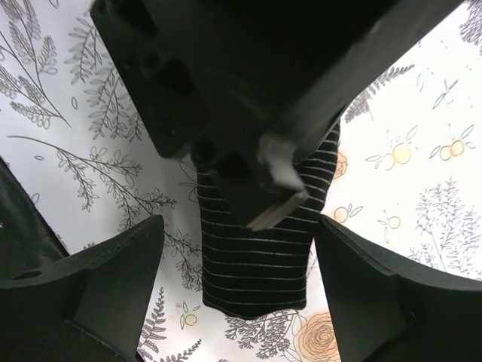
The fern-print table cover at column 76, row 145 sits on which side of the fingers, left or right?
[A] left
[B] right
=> A
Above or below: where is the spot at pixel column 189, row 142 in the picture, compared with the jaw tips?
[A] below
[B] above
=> B
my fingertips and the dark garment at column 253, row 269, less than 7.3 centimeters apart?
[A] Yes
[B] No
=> A
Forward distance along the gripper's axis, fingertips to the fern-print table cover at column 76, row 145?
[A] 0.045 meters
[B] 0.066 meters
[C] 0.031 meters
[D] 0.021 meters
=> C
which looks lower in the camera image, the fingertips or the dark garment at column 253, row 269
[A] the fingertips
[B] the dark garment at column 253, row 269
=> B
